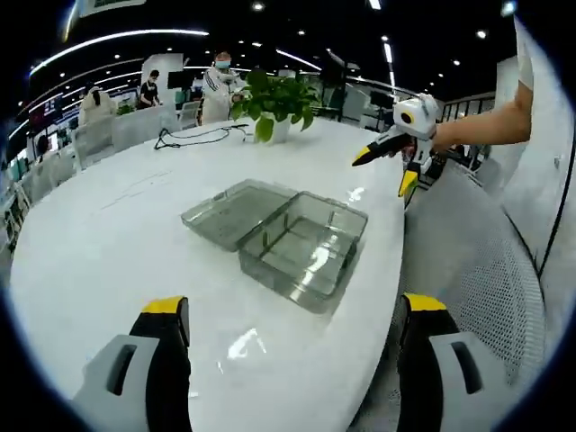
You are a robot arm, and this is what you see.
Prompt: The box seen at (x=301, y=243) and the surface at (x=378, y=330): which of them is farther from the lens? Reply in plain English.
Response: That's the box seen at (x=301, y=243).

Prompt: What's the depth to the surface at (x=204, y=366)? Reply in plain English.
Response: I'd estimate 12.5 cm.

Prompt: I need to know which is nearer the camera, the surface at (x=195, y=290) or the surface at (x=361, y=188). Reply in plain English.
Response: Pretty sure it's the surface at (x=195, y=290).

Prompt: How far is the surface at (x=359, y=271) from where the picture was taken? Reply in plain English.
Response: The depth is 23.5 cm.

